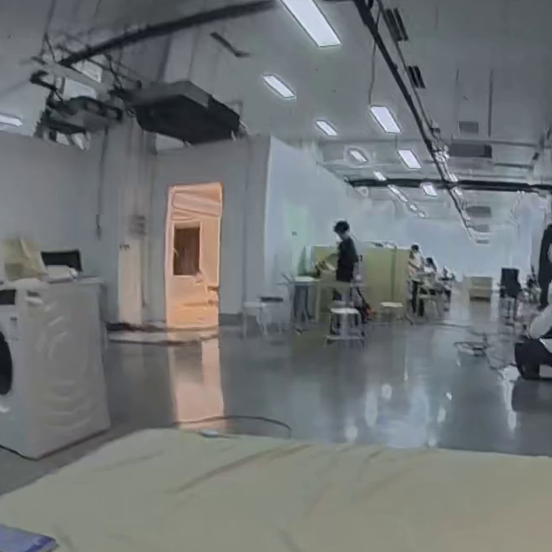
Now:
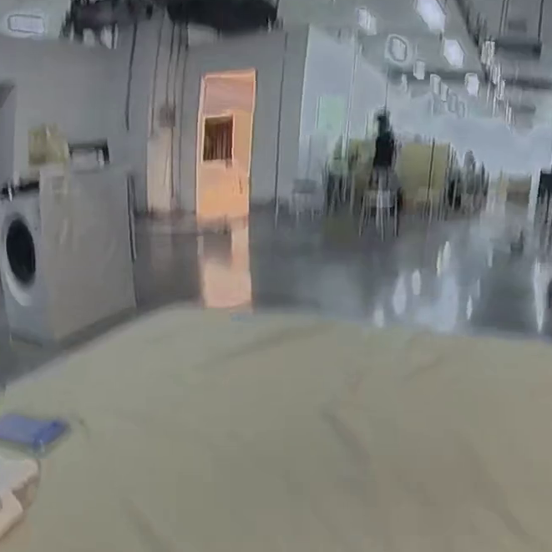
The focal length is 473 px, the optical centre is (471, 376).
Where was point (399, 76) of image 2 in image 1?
[359, 183]
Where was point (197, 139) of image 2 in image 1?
[166, 249]
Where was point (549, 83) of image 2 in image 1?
[503, 183]
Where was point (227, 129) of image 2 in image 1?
[195, 240]
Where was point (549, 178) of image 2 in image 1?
[510, 275]
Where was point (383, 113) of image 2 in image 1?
[344, 224]
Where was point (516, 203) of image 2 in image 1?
[479, 304]
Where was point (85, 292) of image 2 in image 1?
[61, 405]
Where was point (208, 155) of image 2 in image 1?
[177, 267]
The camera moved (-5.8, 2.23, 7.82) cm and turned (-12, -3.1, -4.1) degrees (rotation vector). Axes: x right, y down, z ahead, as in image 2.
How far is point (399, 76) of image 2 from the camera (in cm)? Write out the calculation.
Match in image 1: (359, 183)
Lens distortion: too large to triangulate
Estimated depth: about 599.9 cm
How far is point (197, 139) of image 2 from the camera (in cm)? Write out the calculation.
Match in image 1: (166, 249)
Lens distortion: too large to triangulate
Estimated depth: about 570.9 cm
